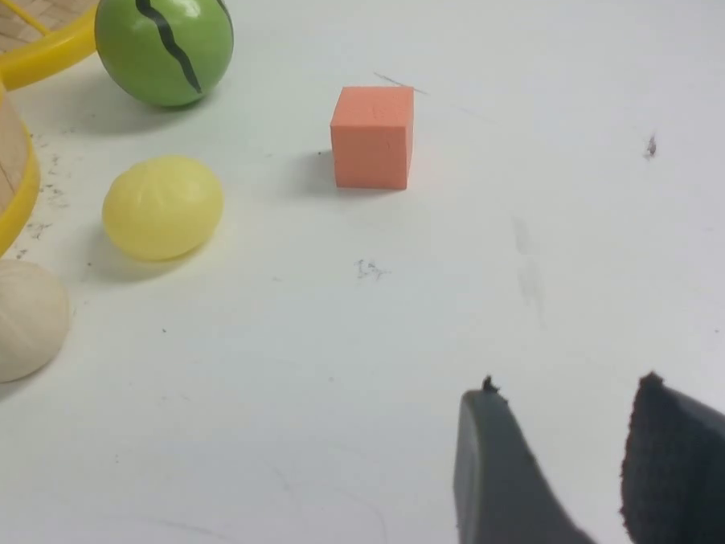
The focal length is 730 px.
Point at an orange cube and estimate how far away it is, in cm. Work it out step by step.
Location: (372, 120)
Edge pixels: (369, 188), (372, 87)
Span in pixels = √((372 - 369)² + (188 - 87)²) = 101 px
Actual span ≈ 4.6 cm
Depth = focal length · actual span / span in pixels = 730 · 4.6 / 101 = 33.2 cm
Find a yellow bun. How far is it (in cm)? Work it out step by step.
Location: (165, 197)
Edge pixels: (104, 223), (221, 193)
Span in pixels = √((221 - 104)² + (223 - 193)²) = 121 px
Actual span ≈ 5.2 cm
Depth = focal length · actual span / span in pixels = 730 · 5.2 / 121 = 31.4 cm
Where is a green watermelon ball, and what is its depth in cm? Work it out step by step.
Location: (165, 34)
Edge pixels: (96, 36), (233, 36)
Span in pixels = 233 - 96 = 137 px
Actual span ≈ 7.1 cm
Depth = focal length · actual span / span in pixels = 730 · 7.1 / 137 = 37.8 cm
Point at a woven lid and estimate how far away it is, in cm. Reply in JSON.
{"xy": [26, 6], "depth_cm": 48.8}
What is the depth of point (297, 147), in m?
0.376
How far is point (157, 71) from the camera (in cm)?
37.9
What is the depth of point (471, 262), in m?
0.297
